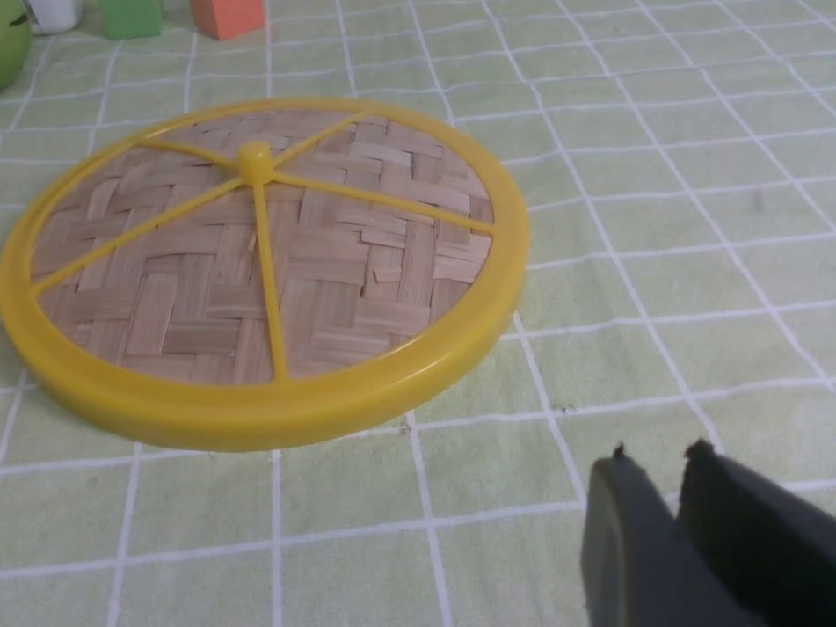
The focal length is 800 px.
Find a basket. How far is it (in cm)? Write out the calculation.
Location: (258, 282)
Endpoints: (1, 314), (527, 236)
Apparent span = sqrt((527 - 1)**2 + (314 - 236)**2) = 532 px
Actual span ~ 21.1 cm
Depth = focal length * actual span / apparent span = 800 * 21.1 / 532 = 31.7 cm
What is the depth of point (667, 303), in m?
0.315
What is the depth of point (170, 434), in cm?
27.7
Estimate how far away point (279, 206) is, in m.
0.329
